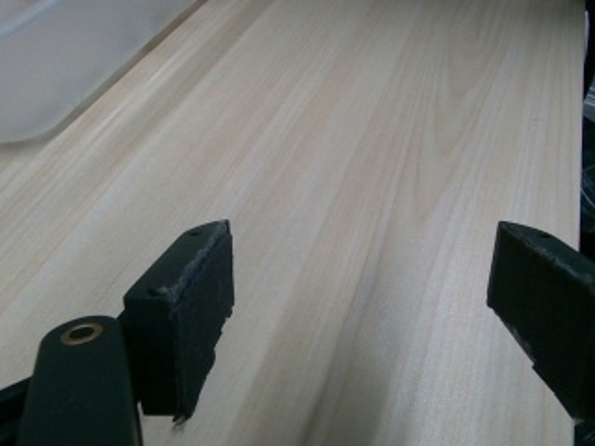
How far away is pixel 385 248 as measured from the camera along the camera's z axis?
0.164m

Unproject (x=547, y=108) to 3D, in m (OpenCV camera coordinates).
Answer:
(0.140, -0.064, 0.215)

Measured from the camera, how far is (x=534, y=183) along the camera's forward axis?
0.616 ft

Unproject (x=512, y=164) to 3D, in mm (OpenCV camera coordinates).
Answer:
(107, -29, 192)

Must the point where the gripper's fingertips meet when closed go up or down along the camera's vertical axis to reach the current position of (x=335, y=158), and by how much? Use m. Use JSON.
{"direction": "up", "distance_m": 0.037}

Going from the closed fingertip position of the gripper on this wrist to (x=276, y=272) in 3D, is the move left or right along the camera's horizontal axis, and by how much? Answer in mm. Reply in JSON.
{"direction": "left", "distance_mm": 26}

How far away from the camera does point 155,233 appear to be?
0.158 m

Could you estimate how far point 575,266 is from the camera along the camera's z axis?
0.071 metres

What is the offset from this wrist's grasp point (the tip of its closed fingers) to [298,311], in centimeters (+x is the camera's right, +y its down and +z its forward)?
(-1.8, 2.5, 3.5)

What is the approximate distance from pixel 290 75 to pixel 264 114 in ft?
0.102

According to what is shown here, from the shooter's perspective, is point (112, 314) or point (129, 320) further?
point (112, 314)

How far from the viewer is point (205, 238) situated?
0.292 ft

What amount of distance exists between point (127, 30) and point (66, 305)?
124mm

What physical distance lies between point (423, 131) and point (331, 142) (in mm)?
48

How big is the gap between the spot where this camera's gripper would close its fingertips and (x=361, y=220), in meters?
0.058

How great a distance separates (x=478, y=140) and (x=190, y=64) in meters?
0.150

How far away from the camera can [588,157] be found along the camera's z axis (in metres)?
0.273

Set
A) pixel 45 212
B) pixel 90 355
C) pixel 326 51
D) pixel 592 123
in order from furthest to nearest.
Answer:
pixel 592 123 > pixel 326 51 > pixel 45 212 > pixel 90 355

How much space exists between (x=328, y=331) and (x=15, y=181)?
0.438ft

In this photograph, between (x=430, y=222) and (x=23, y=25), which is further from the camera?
(x=430, y=222)

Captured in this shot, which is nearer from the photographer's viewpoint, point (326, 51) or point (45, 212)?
point (45, 212)

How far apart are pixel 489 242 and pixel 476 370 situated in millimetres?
56

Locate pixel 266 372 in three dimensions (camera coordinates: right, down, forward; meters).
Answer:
(-0.010, 0.050, 0.137)

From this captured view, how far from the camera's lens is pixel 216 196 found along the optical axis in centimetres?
16.9

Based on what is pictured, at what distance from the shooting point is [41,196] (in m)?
0.162

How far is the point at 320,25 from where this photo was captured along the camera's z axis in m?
0.230

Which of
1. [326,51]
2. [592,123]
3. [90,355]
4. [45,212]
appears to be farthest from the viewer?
[592,123]
